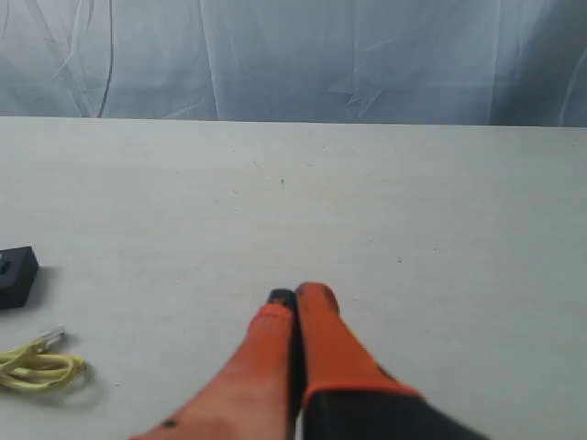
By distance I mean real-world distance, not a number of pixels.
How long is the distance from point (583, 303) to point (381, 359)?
175 millimetres

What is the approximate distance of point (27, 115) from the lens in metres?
0.867

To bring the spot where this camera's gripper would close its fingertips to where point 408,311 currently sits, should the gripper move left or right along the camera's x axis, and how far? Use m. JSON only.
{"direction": "right", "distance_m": 0.090}

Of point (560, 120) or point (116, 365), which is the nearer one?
point (116, 365)

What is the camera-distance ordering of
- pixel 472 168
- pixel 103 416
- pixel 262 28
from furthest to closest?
1. pixel 262 28
2. pixel 472 168
3. pixel 103 416

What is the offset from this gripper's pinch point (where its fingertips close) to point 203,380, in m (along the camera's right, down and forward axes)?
(-0.063, 0.089, 0.191)

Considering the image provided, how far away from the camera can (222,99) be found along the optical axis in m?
0.793

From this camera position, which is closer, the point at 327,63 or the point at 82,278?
the point at 82,278

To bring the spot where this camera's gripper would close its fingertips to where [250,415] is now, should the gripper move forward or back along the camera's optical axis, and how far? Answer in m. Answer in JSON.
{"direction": "back", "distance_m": 0.056}

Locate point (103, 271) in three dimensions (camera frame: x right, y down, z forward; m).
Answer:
(-0.169, 0.063, 0.406)

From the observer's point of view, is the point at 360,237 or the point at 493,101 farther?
the point at 493,101

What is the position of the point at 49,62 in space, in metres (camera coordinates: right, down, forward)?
(-0.430, -0.245, 0.806)

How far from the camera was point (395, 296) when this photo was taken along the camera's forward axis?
372mm

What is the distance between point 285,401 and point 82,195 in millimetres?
505

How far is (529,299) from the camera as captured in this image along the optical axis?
1.201 ft

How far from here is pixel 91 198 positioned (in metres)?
0.508

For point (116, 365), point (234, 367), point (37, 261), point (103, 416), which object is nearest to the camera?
point (234, 367)

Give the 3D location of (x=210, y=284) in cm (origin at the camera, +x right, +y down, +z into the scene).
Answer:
(-7.0, 7.2, 38.9)

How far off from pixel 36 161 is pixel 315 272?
41.1cm

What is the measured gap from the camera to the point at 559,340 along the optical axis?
1.090 ft

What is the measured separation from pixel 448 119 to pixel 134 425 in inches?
25.54

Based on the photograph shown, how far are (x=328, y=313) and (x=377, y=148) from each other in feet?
1.682

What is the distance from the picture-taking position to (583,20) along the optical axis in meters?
0.652

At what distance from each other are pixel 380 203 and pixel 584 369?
23.3cm

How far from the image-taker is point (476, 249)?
41.8cm

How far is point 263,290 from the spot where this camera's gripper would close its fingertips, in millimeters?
266

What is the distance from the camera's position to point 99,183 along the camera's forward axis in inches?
21.06
